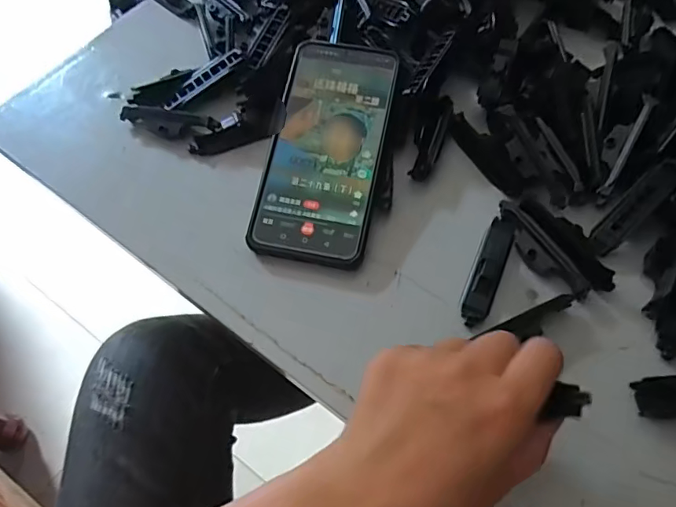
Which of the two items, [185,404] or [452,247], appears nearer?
[452,247]

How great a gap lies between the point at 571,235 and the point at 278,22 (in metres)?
0.288

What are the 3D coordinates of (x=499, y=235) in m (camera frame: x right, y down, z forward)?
(0.108, -0.012, 0.342)

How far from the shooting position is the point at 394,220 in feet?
1.182

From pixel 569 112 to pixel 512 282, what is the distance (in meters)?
0.136

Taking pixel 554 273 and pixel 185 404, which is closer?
pixel 554 273

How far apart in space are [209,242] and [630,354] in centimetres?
27.9

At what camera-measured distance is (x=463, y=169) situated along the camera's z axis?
0.380 meters

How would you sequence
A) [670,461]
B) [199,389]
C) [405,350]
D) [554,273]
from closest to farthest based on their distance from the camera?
[405,350], [670,461], [554,273], [199,389]

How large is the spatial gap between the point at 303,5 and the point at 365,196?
21.0 cm

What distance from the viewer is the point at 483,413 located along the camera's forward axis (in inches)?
8.21

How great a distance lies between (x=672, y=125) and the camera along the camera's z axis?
343 mm

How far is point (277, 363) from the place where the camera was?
31.6 cm

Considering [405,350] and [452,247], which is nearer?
[405,350]

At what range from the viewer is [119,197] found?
0.376 m

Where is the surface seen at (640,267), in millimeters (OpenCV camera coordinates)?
(198, 9, 334)

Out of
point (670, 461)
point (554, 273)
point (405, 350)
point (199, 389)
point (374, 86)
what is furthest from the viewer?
point (199, 389)

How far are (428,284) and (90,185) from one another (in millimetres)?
260

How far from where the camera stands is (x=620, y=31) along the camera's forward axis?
0.438 m

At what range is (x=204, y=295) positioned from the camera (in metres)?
0.335

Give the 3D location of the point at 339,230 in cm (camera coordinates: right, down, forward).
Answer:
(0.1, -1.5, 34.1)

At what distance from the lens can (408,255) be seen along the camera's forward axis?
0.348 metres

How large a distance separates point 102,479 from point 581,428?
0.325m
